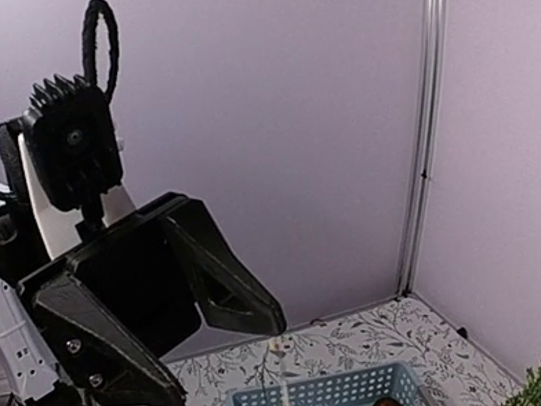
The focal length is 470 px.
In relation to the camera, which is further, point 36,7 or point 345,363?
point 345,363

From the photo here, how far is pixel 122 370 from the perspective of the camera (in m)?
0.19

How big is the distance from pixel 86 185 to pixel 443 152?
2.721 ft

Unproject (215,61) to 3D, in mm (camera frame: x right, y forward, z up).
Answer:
(-86, 720, 224)

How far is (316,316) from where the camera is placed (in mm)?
1014

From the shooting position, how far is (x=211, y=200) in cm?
80.8

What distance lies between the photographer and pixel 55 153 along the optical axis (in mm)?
179

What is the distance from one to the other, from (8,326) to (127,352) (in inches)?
17.98

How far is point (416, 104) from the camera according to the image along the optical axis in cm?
90.8

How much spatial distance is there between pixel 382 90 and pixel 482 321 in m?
0.49

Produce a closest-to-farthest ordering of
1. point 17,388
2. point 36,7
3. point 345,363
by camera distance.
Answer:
point 17,388 < point 36,7 < point 345,363

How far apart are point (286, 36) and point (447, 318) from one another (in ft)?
2.19

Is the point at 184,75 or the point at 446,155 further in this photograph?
the point at 446,155

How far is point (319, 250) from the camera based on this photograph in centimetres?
94.4

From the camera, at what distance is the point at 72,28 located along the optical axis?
0.61 metres

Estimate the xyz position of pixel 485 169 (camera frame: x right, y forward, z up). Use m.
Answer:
(0.393, 0.802, 0.064)

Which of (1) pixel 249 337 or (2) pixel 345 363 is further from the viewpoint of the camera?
(1) pixel 249 337

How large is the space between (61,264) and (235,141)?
59.3 cm

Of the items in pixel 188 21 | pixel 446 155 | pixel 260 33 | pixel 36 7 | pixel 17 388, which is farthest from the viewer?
pixel 446 155

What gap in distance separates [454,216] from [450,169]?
3.73 inches

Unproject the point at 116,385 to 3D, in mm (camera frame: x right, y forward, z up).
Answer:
(-66, 184, -78)

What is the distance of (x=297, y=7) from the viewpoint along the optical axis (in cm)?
73.6

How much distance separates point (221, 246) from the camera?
0.20 metres
